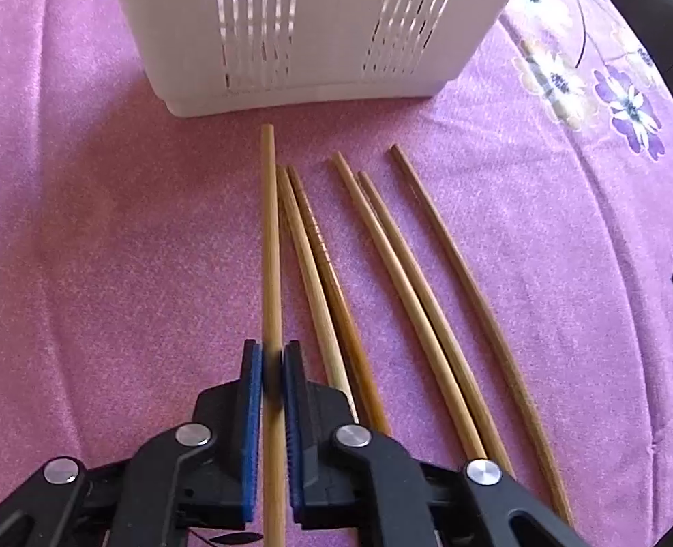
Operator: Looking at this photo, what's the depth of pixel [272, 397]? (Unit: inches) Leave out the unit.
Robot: 4.6
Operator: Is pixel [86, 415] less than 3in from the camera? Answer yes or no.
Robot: no
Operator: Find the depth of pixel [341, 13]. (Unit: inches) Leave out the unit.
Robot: 4.6
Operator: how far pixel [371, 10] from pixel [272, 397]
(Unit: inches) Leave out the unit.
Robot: 4.9
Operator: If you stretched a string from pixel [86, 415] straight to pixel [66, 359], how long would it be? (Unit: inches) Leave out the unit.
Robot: 0.9
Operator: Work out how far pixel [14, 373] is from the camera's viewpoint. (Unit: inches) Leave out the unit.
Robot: 5.1
